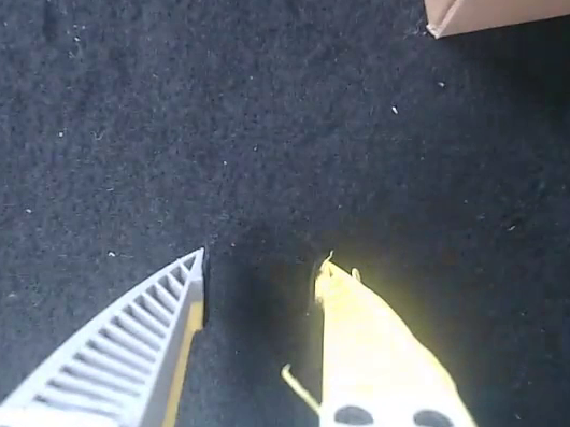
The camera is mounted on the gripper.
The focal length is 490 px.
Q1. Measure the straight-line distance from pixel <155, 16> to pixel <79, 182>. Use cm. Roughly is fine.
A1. approximately 6 cm

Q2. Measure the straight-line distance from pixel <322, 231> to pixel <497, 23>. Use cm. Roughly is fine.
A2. approximately 7 cm

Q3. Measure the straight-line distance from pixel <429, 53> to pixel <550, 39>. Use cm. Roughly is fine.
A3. approximately 3 cm

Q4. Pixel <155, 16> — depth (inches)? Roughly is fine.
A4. approximately 6 in

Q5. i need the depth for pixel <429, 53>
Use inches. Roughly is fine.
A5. approximately 5 in

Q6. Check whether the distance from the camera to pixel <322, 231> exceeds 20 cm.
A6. no

